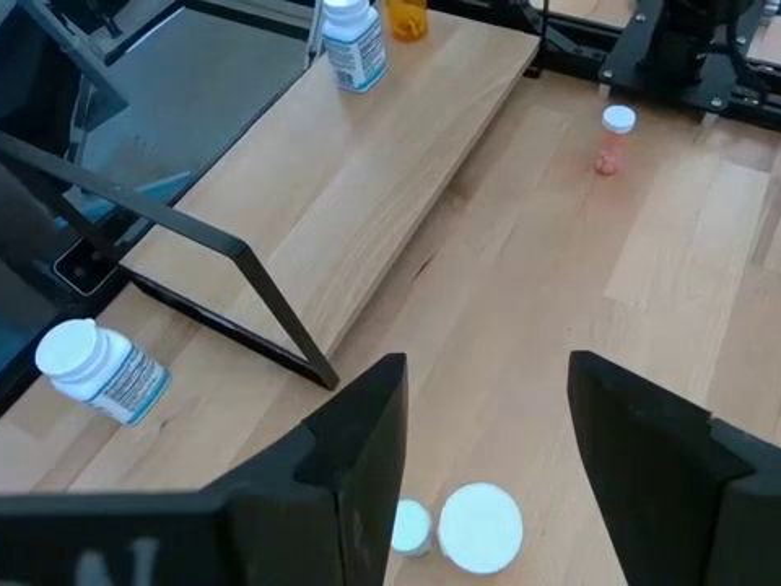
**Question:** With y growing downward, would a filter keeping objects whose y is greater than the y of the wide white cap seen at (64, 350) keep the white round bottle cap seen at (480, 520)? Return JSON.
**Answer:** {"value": "yes"}

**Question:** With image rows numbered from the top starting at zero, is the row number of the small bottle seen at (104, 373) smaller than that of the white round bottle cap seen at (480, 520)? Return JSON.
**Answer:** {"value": "yes"}

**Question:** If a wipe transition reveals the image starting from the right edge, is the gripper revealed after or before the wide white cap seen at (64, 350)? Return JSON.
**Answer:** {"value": "before"}

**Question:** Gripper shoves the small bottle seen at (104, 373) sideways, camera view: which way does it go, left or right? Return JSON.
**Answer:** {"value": "left"}

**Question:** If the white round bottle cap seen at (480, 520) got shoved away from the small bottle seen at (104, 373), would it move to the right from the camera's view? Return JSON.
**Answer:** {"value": "yes"}

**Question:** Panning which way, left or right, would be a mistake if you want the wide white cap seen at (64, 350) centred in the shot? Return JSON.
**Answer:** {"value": "right"}

